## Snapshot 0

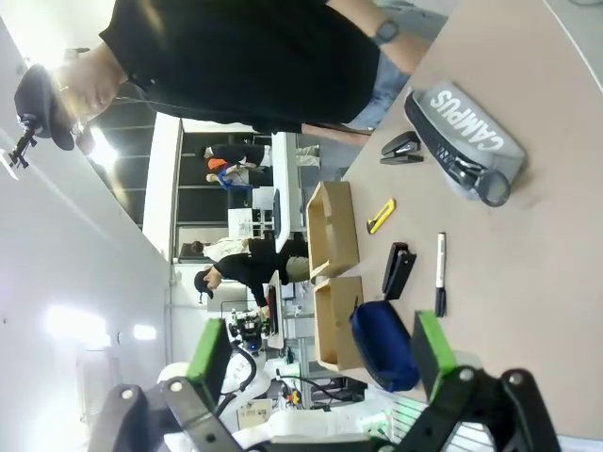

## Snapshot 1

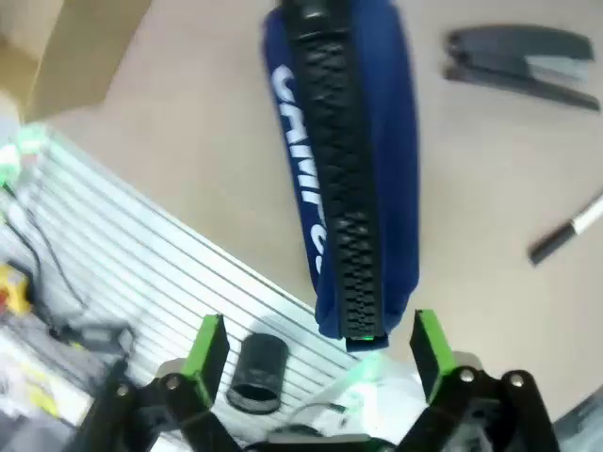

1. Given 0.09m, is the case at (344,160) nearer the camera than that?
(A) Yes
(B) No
(B) No
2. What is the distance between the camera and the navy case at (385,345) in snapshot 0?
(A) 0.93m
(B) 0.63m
(B) 0.63m
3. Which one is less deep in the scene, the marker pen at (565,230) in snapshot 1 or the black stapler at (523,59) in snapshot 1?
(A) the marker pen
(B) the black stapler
(B) the black stapler
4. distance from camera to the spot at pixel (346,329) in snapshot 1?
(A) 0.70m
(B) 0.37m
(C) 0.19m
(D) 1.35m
(C) 0.19m
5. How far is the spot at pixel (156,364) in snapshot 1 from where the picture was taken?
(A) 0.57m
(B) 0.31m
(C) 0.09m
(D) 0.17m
(A) 0.57m
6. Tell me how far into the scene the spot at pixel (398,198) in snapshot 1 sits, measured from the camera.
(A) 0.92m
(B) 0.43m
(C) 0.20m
(C) 0.20m
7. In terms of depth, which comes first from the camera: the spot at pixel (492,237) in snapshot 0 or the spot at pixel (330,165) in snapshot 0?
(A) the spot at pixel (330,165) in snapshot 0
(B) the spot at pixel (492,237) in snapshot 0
(B) the spot at pixel (492,237) in snapshot 0
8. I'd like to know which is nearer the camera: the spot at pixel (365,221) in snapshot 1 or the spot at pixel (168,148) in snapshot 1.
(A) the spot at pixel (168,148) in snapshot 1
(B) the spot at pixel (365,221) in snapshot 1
(B) the spot at pixel (365,221) in snapshot 1
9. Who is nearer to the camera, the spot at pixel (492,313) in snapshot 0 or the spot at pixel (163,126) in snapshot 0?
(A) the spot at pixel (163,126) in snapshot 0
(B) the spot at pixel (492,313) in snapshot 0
(B) the spot at pixel (492,313) in snapshot 0
